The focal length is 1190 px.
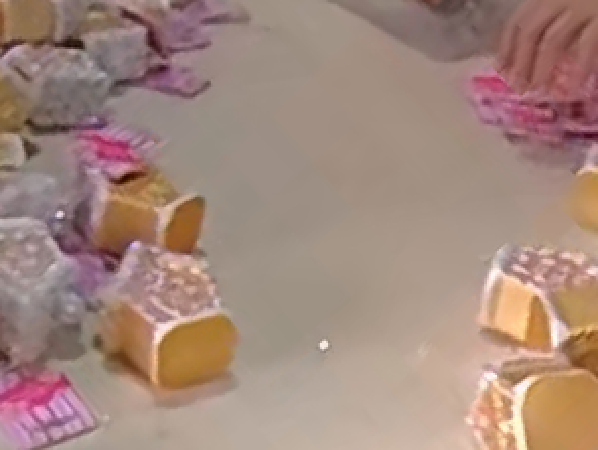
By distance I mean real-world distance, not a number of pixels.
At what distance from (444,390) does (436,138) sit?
418 millimetres

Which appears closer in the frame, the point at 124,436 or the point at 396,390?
the point at 124,436

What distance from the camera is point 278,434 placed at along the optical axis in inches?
26.44

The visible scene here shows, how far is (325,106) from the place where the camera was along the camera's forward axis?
112.6cm

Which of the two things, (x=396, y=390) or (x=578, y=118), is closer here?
(x=396, y=390)

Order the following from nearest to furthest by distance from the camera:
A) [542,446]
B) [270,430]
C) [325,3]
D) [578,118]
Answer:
[542,446], [270,430], [578,118], [325,3]

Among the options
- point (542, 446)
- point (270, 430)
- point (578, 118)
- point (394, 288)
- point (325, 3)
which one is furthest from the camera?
point (325, 3)

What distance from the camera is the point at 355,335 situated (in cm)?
78.0

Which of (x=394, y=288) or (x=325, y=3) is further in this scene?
(x=325, y=3)

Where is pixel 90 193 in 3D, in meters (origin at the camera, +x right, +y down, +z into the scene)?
(-0.141, -0.021, 0.800)

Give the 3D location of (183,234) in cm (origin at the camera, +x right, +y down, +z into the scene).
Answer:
(-7.7, 0.6, 78.9)

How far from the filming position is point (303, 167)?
1.007 metres

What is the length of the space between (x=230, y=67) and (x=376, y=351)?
0.448 m

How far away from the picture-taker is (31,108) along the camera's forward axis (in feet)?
3.047

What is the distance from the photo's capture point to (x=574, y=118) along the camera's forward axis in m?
1.058

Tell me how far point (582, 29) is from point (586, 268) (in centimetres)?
27.7

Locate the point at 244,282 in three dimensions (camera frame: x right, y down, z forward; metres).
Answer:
(-0.036, 0.038, 0.794)

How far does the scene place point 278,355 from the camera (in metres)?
0.731

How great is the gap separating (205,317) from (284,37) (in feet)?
2.049

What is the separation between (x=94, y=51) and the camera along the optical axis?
3.390ft

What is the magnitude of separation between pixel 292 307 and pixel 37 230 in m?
0.173

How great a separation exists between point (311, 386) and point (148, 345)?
0.342 ft

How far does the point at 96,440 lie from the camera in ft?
2.145
